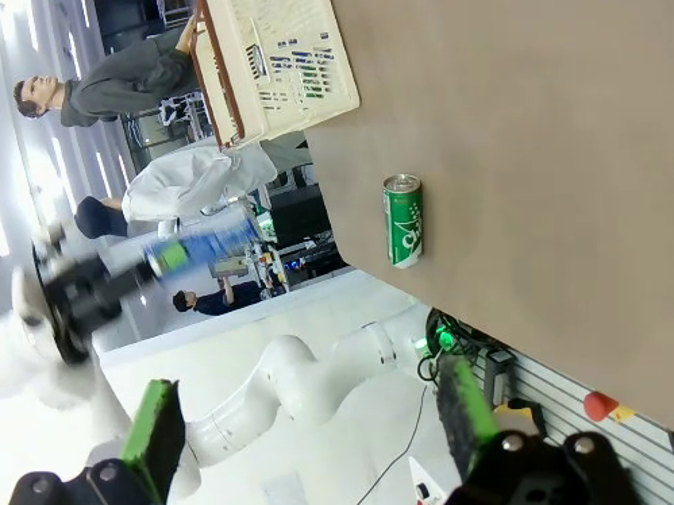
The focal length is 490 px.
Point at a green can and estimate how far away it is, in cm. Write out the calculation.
Location: (404, 220)
Endpoints: (401, 174), (408, 266)
Size in pixels = √((408 - 401)² + (266 - 174)²) = 92 px
Physical size ≈ 13.5 cm
Distance = focal length × physical size / size in pixels = 490 × 13.5 / 92 = 71.9 cm
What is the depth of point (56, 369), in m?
0.54
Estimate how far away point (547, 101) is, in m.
0.38
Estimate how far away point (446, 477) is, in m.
1.09
